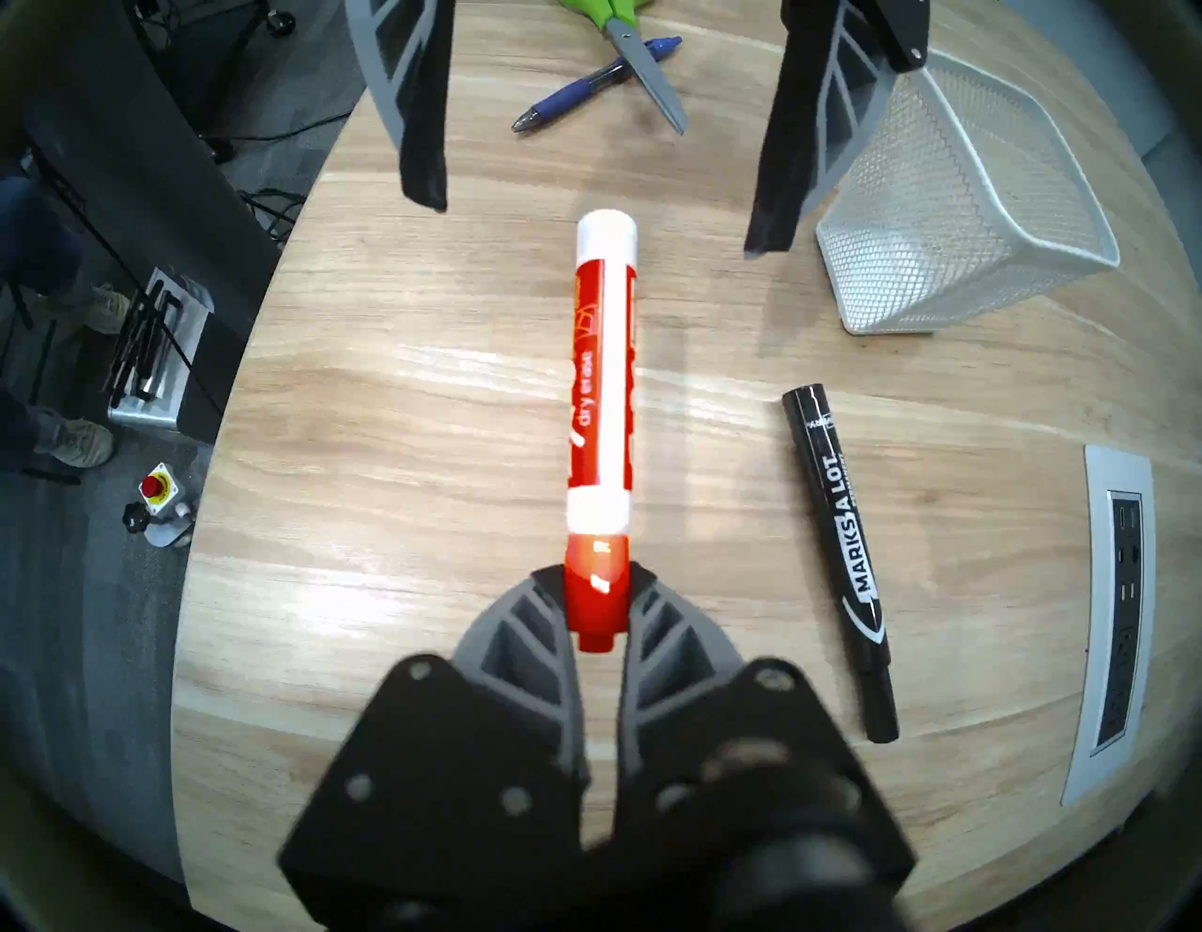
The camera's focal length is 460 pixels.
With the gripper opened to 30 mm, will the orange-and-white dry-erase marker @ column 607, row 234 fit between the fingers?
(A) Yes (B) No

A

